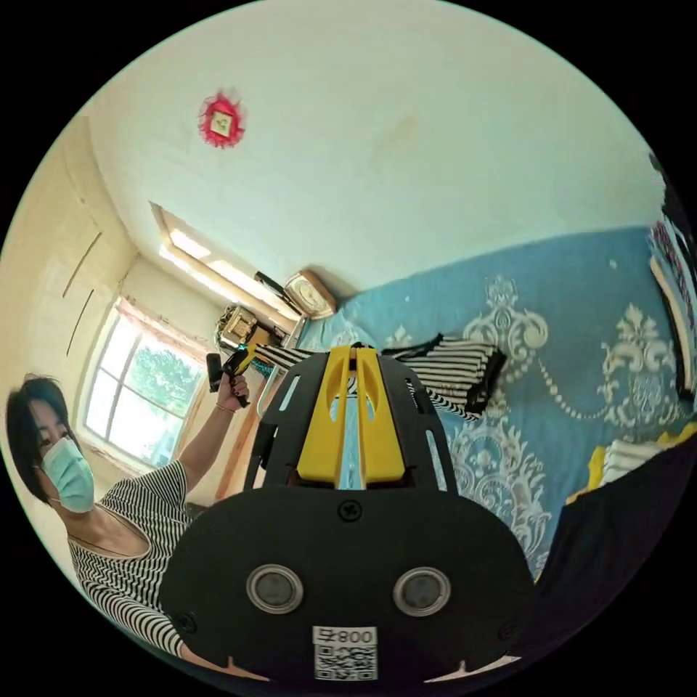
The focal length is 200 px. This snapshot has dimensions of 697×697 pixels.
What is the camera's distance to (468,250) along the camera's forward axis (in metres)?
0.670

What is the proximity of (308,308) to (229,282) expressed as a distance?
5.286 feet

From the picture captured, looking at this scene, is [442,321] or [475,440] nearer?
[475,440]

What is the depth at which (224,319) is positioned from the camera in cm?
272.8

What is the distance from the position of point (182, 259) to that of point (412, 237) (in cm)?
293.3

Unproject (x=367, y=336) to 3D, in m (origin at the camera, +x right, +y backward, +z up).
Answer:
(0.103, -0.987, 0.090)

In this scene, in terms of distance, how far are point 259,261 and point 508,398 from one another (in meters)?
1.720

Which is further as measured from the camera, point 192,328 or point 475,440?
point 192,328

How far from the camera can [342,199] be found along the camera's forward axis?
27.23 inches

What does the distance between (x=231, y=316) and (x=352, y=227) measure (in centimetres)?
259.0

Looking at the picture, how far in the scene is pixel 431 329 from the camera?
2.287 feet

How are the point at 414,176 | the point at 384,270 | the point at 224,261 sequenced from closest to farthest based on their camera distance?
the point at 414,176
the point at 384,270
the point at 224,261

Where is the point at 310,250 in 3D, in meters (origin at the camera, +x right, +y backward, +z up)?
(-0.211, -1.085, 0.608)

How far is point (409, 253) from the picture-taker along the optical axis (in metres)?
0.835

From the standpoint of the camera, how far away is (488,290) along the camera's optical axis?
1.851ft

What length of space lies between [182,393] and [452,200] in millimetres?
4564

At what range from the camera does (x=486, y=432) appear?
0.404 metres

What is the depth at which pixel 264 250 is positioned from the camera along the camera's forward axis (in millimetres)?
1257

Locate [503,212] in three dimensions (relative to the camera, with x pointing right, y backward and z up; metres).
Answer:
(0.519, -0.454, 0.471)

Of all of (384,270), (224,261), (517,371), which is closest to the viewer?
(517,371)

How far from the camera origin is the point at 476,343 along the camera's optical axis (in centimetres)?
53.4

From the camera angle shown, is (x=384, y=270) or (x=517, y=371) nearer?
(x=517, y=371)

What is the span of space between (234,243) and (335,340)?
1107mm
